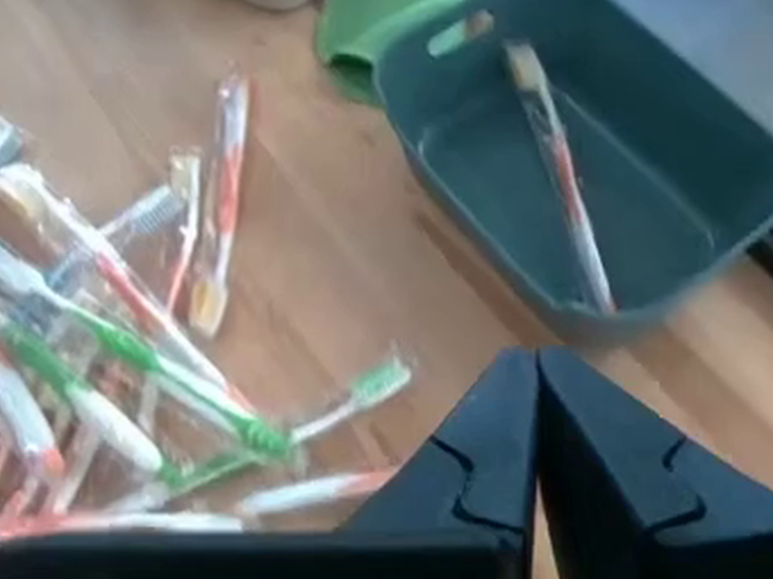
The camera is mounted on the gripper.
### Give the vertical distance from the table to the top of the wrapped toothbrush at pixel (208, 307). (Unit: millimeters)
~15 mm.

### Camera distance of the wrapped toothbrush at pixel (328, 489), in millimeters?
~347 mm.

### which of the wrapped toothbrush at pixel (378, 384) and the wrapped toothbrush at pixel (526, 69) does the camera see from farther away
The wrapped toothbrush at pixel (526, 69).

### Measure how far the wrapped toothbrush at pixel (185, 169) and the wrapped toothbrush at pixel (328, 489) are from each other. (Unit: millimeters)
~207 mm.

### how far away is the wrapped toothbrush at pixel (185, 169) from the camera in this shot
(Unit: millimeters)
~432 mm.

